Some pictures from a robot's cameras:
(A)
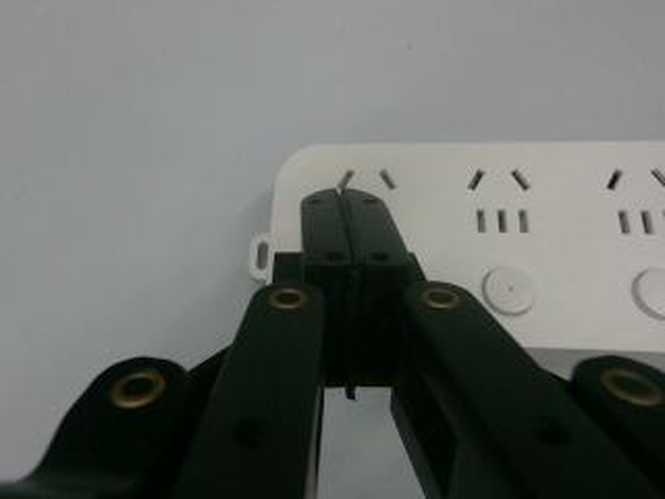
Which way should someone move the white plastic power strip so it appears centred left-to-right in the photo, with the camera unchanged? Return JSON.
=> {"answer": "left"}
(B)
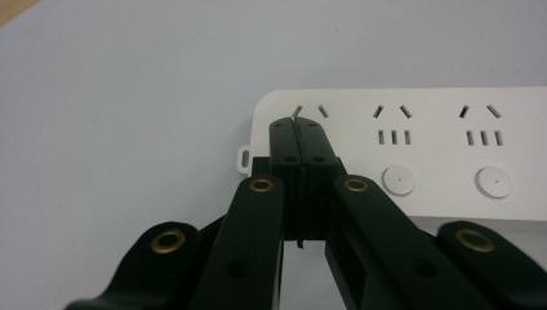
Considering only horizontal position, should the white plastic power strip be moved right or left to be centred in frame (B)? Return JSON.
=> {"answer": "left"}
